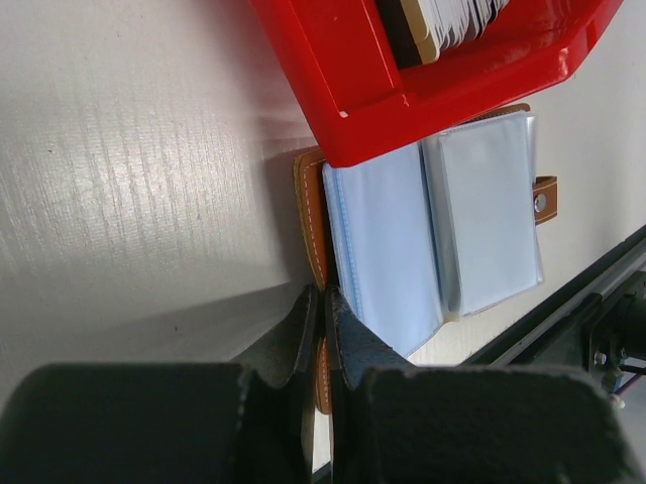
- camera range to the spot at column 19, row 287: 9.7 cm
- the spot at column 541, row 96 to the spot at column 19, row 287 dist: 29.8 cm
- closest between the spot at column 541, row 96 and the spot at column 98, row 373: the spot at column 98, row 373
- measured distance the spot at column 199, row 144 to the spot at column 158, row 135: 1.2 cm
